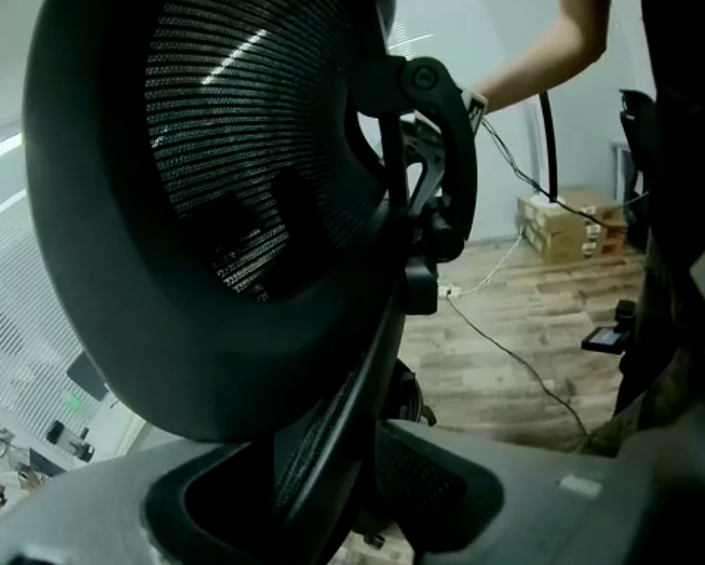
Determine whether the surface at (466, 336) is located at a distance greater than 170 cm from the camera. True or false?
false
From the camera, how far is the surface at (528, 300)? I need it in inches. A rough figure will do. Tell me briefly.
The depth of the surface at (528, 300) is 48 in.
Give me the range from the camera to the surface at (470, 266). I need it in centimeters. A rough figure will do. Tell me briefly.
Relative to the camera, the surface at (470, 266) sits at a depth of 165 cm.
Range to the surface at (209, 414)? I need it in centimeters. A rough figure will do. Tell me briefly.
Measured from the camera, the surface at (209, 414) is 6 cm away.
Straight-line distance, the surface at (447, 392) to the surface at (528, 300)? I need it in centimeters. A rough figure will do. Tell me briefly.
Straight-line distance, the surface at (447, 392) to the surface at (528, 300): 80 cm.
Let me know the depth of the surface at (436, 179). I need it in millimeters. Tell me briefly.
The surface at (436, 179) is at a depth of 286 mm.
